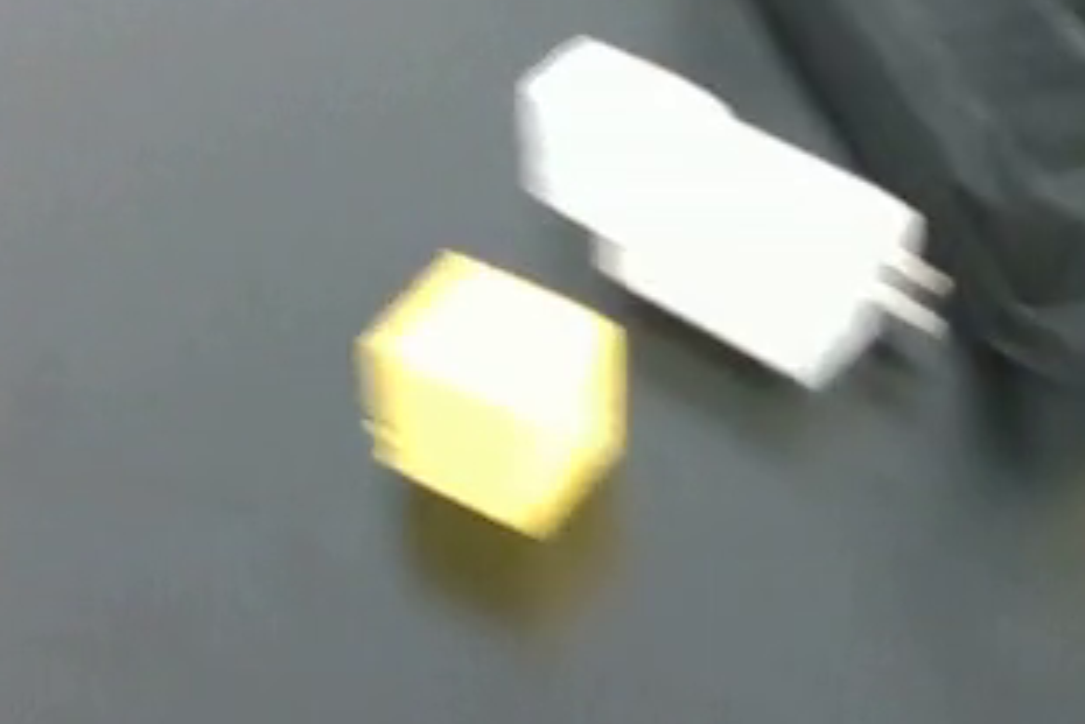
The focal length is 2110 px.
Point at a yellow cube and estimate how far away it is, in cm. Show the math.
Location: (491, 375)
Edge pixels: (444, 493), (541, 287)
Apparent span = √((541 - 444)² + (493 - 287)²) = 228 px
Actual span ≈ 5.0 cm
Distance from the camera = focal length × actual span / apparent span = 2110 × 5.0 / 228 = 46.3 cm
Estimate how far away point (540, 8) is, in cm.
61.7
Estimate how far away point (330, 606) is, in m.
0.441
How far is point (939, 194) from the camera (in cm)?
53.1
